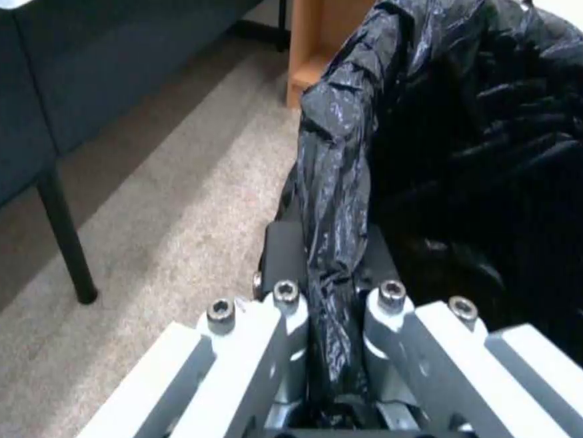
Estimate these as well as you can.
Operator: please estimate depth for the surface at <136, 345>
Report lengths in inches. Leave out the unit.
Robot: 18.0
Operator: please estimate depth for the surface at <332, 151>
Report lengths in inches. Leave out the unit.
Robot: 4.4
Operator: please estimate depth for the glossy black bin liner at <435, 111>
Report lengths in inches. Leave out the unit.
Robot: 6.7
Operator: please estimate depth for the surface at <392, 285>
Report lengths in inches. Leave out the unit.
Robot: 3.6
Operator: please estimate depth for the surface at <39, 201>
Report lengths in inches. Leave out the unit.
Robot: 24.2
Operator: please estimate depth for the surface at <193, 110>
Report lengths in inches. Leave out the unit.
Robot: 34.3
